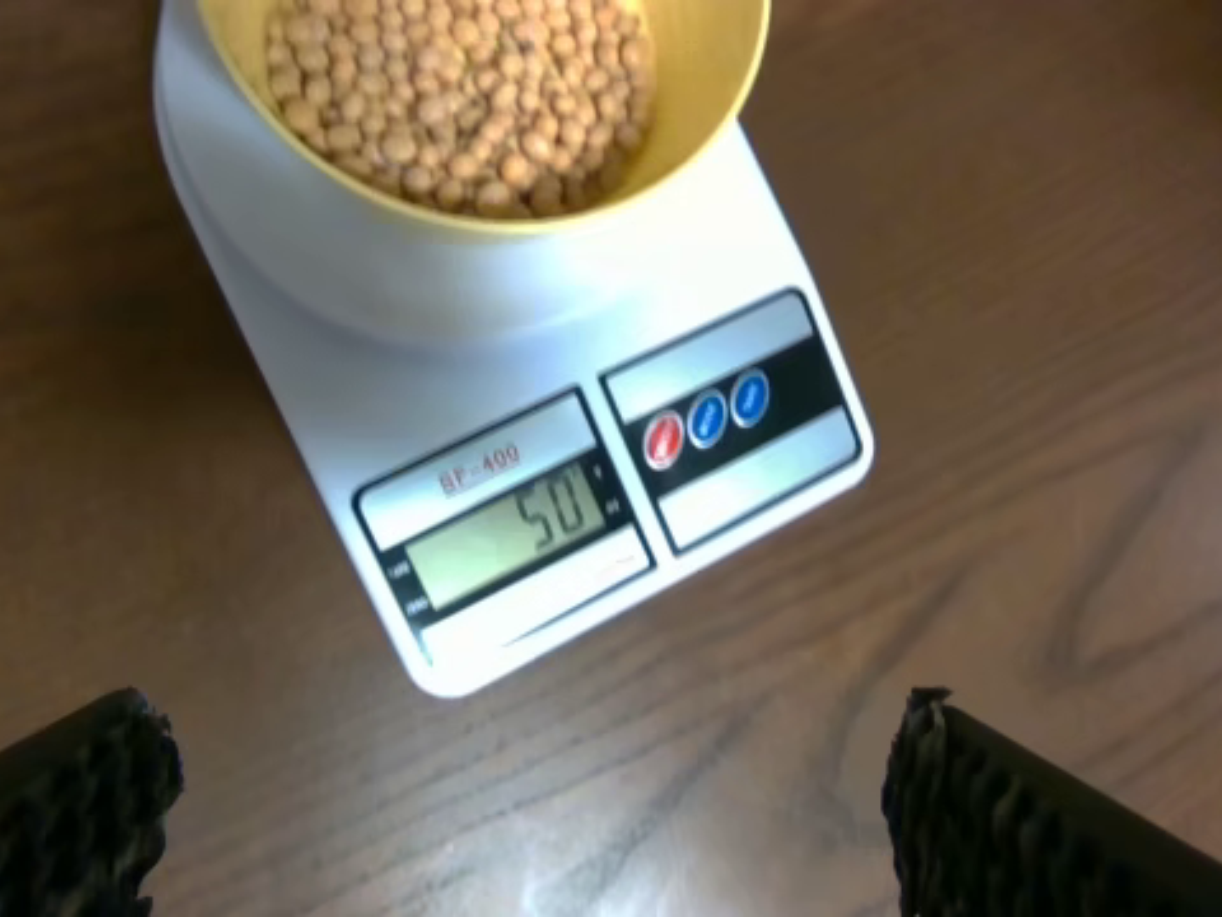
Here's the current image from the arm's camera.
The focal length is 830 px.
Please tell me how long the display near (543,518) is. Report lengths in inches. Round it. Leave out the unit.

2

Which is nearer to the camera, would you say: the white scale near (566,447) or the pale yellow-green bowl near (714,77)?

pale yellow-green bowl

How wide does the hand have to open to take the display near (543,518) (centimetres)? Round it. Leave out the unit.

2

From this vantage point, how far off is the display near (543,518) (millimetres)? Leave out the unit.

225

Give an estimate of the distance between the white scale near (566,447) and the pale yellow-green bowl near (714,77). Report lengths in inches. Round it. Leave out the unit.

4

